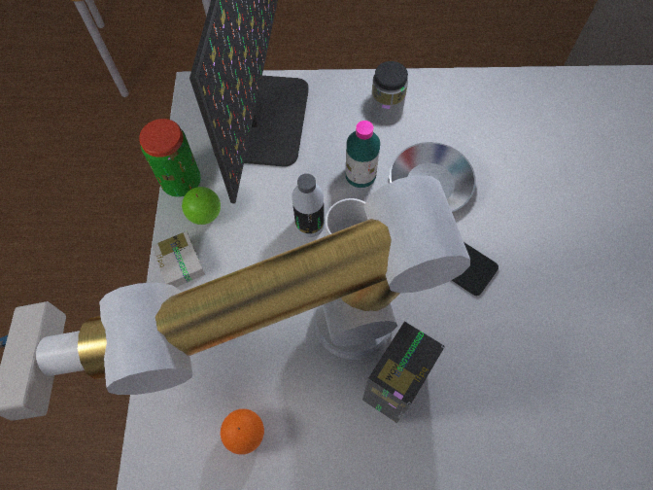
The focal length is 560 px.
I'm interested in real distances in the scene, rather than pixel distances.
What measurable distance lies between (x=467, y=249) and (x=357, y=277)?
40.7 centimetres

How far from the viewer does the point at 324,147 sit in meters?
1.122

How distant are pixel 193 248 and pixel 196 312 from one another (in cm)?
34.7

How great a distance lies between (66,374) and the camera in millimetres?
1631

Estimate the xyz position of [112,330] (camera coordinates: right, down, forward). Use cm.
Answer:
(-25.8, 10.2, 67.1)

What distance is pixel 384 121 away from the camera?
44.48 inches

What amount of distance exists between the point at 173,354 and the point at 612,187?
86.8 centimetres

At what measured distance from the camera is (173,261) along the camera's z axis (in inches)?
38.90

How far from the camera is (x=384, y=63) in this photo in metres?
1.062

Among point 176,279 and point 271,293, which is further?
point 176,279

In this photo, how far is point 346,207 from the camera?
1.007 meters

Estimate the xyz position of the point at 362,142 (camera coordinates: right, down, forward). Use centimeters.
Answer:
(6.3, -17.8, 97.2)

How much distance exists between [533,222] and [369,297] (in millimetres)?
438

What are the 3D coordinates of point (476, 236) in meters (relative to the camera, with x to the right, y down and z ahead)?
(0.276, -0.015, 1.034)

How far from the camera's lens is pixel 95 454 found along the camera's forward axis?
1.536 metres

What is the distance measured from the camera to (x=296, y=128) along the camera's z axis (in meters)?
1.130

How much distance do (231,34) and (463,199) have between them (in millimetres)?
504

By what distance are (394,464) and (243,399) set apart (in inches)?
10.21

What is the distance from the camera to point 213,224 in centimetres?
105.1
